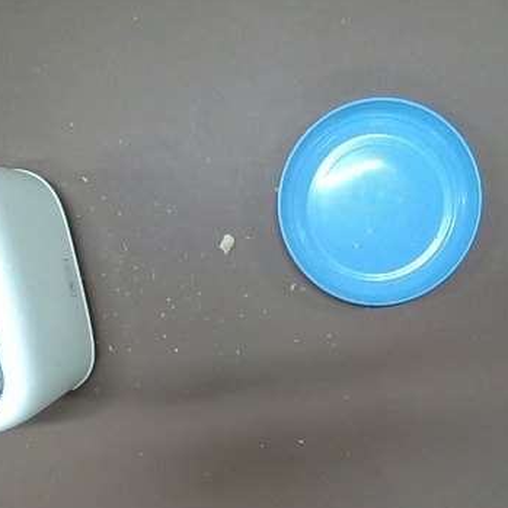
The physical width of the blue plate comes out to 7.8 inches.
